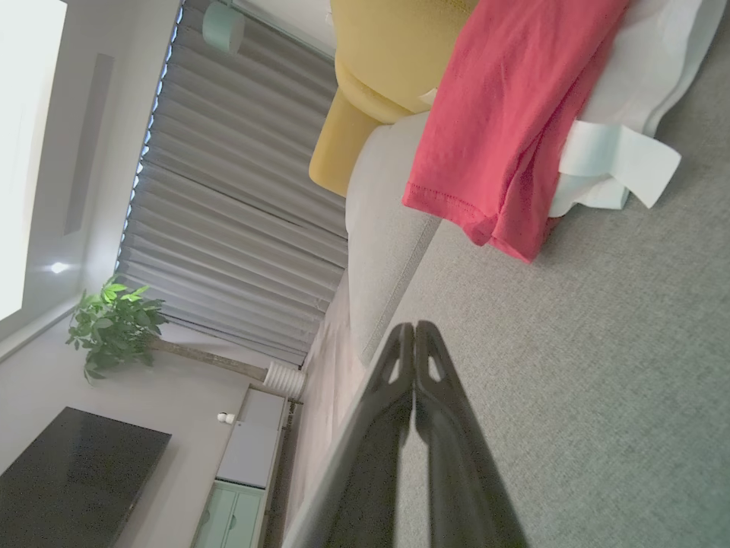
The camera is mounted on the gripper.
- Tell me how far it is between the spot at (653,430) and the spot at (190,473). (Unit: m)
- It comes to 3.19 meters.
- The spot at (683,199) is how far from the camera? (Unit: m)
- Around 0.14 meters.
- Estimate the distance from the camera to the spot at (190,473). (Unit: m)
- It's roughly 2.68 meters from the lens.
- Who is nearer to the camera, the spot at (30,195) or the spot at (295,58)?
- the spot at (30,195)
